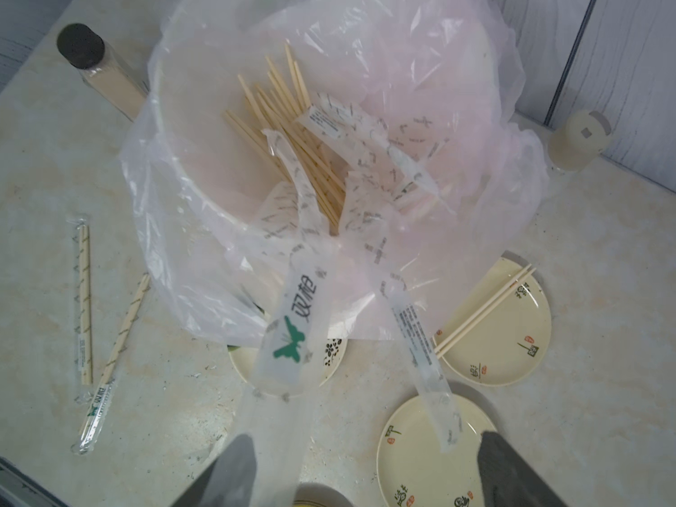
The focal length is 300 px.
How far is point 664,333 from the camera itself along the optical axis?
1.122 ft

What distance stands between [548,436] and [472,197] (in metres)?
0.343

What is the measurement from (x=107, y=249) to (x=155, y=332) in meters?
0.125

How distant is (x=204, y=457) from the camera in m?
0.377

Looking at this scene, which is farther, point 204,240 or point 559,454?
point 559,454

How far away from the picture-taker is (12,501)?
1.281 ft

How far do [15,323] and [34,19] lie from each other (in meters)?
0.422

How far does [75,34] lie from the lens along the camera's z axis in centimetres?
37.4

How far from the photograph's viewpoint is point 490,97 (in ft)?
0.589

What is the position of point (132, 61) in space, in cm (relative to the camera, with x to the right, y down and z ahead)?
(-29.9, -26.4, 49.5)

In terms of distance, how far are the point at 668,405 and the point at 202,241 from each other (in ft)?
1.776

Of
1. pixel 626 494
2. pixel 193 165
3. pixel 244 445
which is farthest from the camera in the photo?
pixel 626 494

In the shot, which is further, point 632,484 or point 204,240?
point 632,484

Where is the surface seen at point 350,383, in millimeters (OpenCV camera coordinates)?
(17, 153, 374)

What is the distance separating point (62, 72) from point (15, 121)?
9.1 centimetres

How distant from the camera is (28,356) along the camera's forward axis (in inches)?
16.67

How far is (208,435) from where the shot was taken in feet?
1.251

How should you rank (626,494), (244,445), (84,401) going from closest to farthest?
(244,445), (626,494), (84,401)

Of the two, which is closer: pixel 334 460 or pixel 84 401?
pixel 334 460

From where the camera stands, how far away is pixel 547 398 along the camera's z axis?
344 millimetres

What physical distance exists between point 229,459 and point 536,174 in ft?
0.607

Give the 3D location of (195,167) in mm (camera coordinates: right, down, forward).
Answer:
(-78, -44, 181)

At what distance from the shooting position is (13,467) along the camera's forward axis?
40.3 cm
